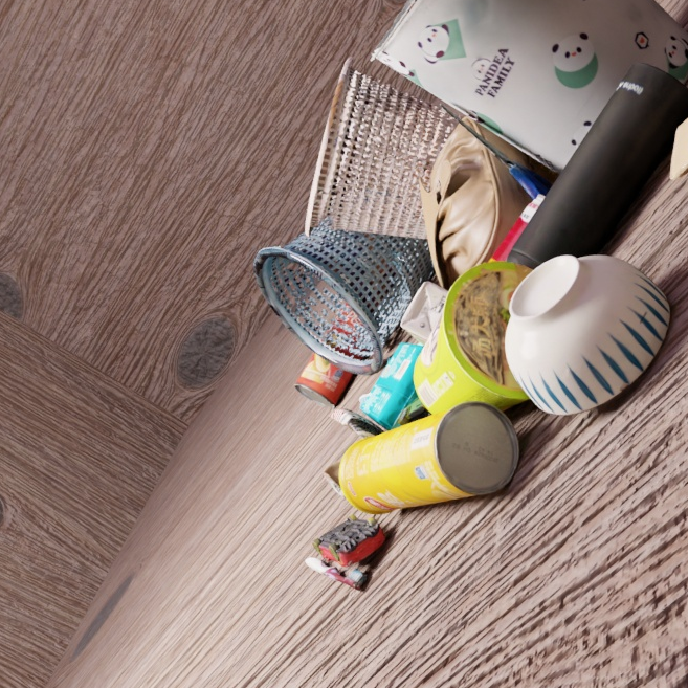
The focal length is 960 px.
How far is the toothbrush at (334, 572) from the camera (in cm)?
92.1
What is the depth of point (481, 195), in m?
0.987
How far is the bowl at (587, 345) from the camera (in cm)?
65.2
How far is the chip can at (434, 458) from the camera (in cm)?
78.8
